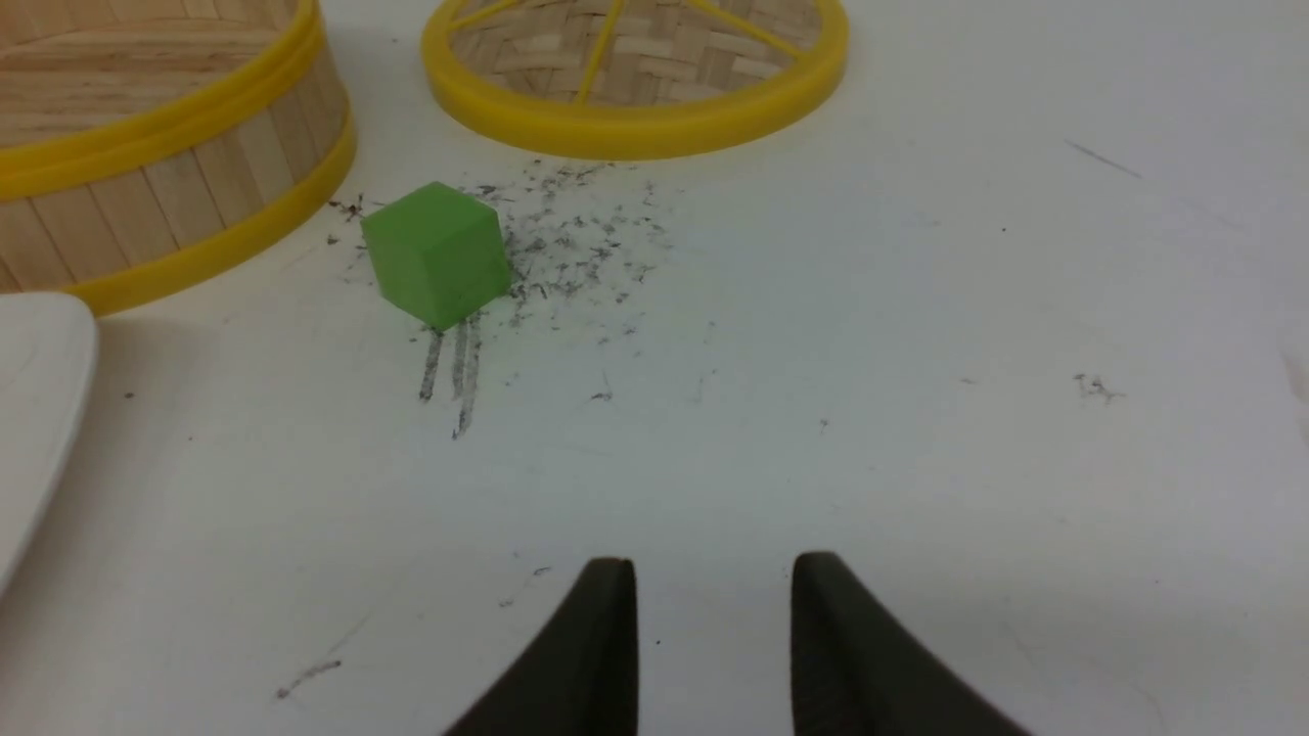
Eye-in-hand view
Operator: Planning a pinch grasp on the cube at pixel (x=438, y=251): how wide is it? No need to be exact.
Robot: Roughly 2in
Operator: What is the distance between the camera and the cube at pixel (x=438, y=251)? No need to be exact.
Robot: Roughly 12in
